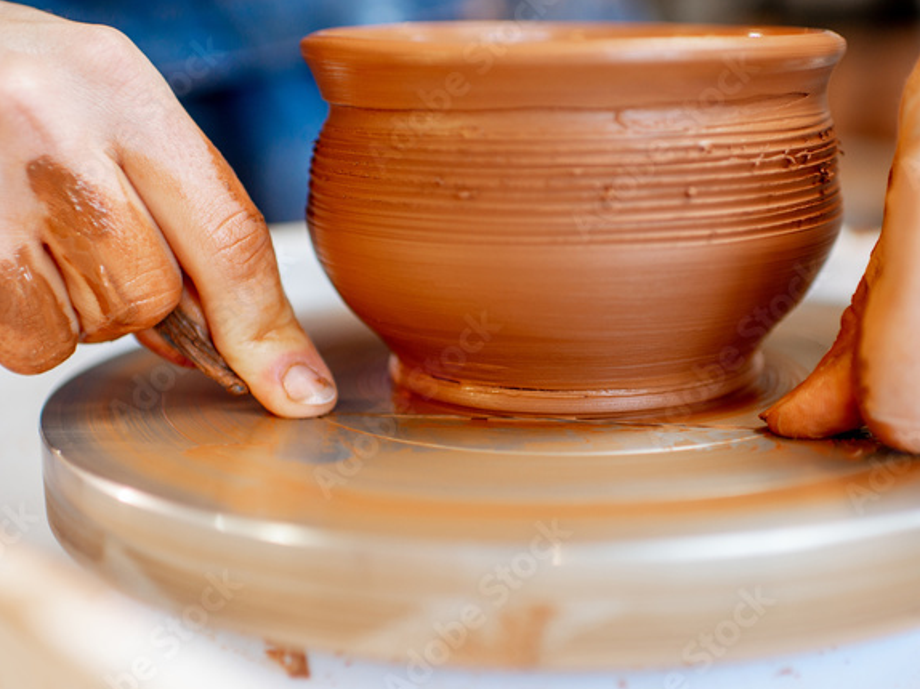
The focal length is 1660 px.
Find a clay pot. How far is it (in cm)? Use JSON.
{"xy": [572, 205], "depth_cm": 39.8}
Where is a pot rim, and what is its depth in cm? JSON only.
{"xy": [561, 63], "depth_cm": 38.2}
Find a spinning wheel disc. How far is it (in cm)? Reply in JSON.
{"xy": [547, 519], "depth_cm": 35.7}
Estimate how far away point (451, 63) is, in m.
0.387
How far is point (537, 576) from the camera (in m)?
0.346
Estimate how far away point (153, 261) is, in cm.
41.9
